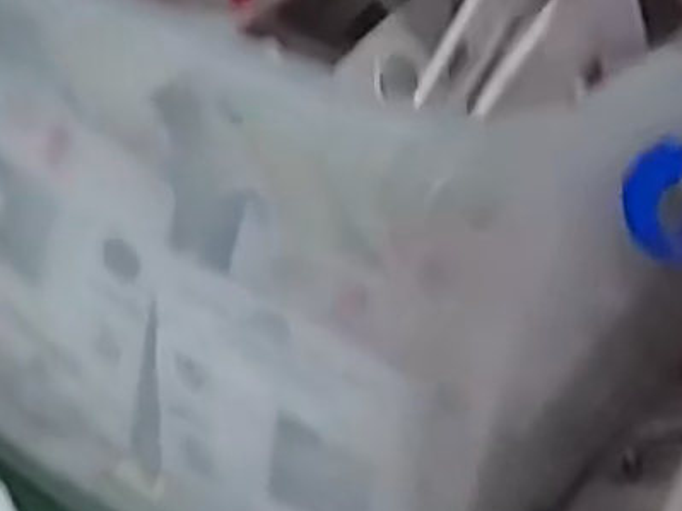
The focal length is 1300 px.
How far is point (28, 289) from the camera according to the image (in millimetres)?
575

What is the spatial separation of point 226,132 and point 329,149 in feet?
0.16

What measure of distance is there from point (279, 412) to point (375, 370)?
0.05m

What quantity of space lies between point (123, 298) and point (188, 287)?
0.04 meters

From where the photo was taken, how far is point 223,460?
54.3 cm

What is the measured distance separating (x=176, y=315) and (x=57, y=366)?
0.10 metres

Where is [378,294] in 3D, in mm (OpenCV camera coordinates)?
(13, 14, 468)

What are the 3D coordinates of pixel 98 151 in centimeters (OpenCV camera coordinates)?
(-9.8, -4.2, 51.8)

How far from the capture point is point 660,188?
459mm

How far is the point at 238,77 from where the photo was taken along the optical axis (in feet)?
1.56

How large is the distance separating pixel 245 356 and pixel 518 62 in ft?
0.52

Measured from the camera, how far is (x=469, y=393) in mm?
479

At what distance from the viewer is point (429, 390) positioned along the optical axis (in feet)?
1.56

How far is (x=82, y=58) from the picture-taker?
507 mm

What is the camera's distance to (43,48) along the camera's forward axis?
51.5cm

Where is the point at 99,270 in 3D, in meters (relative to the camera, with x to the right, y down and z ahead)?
(-0.100, 0.006, 0.534)

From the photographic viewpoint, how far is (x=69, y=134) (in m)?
0.52

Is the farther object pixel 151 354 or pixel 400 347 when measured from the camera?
pixel 151 354

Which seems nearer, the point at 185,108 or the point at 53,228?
the point at 185,108
